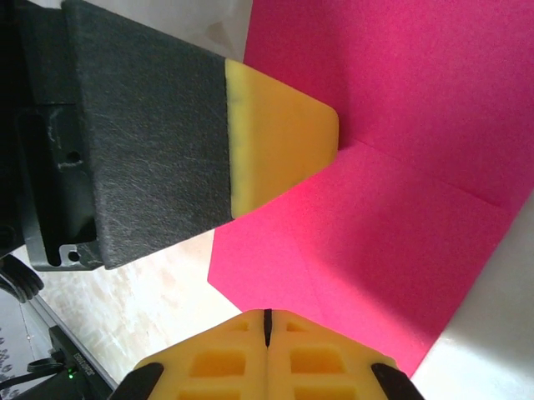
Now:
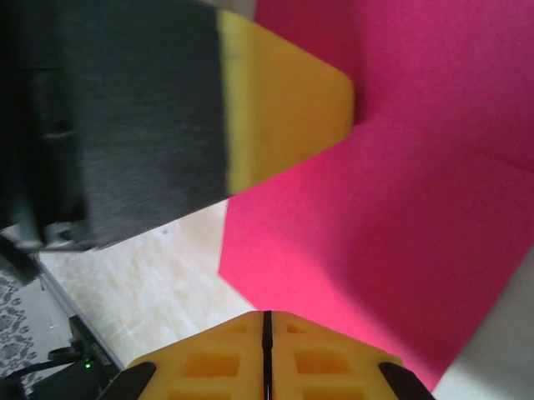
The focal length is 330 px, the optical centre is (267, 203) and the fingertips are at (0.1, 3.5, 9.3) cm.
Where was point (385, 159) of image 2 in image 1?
[366, 182]
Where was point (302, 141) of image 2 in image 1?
[294, 169]
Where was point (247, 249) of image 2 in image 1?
[236, 258]
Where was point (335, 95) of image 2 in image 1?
[322, 127]
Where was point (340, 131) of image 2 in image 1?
[327, 157]
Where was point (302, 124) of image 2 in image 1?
[294, 155]
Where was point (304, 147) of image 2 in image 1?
[296, 174]
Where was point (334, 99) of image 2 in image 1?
[321, 131]
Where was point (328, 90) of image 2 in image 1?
[317, 123]
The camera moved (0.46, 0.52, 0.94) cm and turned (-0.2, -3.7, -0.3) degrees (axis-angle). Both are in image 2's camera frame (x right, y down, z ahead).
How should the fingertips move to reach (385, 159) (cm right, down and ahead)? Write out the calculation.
Match in image 1: (366, 182)
Lens distortion: small
Without the rotation = (366, 182) rotated by (0.2, 3.7, 0.3) degrees = (390, 181)
Parallax in y = 181 - 159 = 22 px
Pixels from centre = 181 - 203 = -22 px
Depth = (focal length × move down - pixels from centre × move ahead) / parallax = (330 × 0.52 - (-22) × 0.94) / 22 = (171.6 - (-20.68)) / 22 = 192.28 / 22 = 8.7 cm
Right of the camera = (x - centre x) × depth / focal length = (385 - 267) × 8.7 / 330 = 3.1 cm
Down from the camera = (y - centre y) × depth / focal length = (159 - 203) × 8.7 / 330 = -1.2 cm
Offset = (right, down, depth) - fingertips = (3.1, -1.2, 8.7) - (0.1, 3.5, 9.3) = (3.0, -4.7, -0.6) cm
Would closing now pinch that exact spot? no
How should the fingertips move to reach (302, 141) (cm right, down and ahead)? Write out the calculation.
Match in image 1: (294, 169)
Lens distortion: small
Without the rotation = (294, 169) rotated by (0.2, 3.7, 0.3) degrees = (316, 168)
Parallax in y = 168 - 141 = 27 px
Pixels from centre = 168 - 203 = -35 px
Depth = (focal length × move down - pixels from centre × move ahead) / parallax = (330 × 0.52 - (-35) × 0.94) / 27 = (171.6 - (-32.9)) / 27 = 204.5 / 27 = 7.6 cm
Right of the camera = (x - centre x) × depth / focal length = (302 - 267) × 7.6 / 330 = 0.8 cm
Down from the camera = (y - centre y) × depth / focal length = (141 - 203) × 7.6 / 330 = -1.4 cm
Offset = (right, down, depth) - fingertips = (0.8, -1.4, 7.6) - (0.1, 3.5, 9.3) = (0.7, -4.9, -1.7) cm
Would closing now pinch that exact spot? no
